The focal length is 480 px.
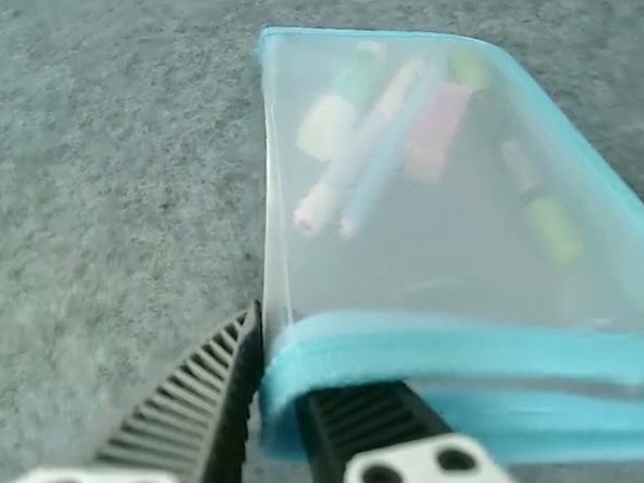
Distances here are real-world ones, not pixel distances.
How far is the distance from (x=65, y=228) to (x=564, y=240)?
0.23 meters

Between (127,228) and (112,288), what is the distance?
0.03 m

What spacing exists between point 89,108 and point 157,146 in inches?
2.32

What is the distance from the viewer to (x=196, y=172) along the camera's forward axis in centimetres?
25.5

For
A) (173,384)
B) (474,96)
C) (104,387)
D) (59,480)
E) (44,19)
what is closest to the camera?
(59,480)

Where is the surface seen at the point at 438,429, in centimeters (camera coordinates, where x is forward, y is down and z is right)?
(8.2, 3.2, 1.9)

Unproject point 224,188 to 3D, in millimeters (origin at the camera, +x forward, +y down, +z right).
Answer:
(248, -27, -50)

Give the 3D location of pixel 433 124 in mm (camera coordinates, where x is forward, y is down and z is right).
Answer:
(237, -57, 54)

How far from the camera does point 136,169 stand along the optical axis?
26.2cm

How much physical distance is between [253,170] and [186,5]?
0.16 m

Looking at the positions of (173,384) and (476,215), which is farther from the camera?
(476,215)

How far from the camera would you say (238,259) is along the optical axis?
22.5 cm

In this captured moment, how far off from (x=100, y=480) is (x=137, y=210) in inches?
7.64

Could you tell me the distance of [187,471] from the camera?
7.5 centimetres

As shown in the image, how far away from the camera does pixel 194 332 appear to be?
208 millimetres

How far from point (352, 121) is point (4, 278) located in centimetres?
18.5

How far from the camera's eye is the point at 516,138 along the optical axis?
0.23m

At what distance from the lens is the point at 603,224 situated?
0.657ft

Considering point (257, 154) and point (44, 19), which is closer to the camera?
point (257, 154)

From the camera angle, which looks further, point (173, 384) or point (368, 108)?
point (368, 108)

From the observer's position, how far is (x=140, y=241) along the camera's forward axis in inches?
9.36

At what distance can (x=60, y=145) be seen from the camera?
10.89 inches

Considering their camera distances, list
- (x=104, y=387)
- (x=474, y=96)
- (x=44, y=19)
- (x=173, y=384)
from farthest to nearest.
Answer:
(x=44, y=19) > (x=474, y=96) > (x=104, y=387) > (x=173, y=384)
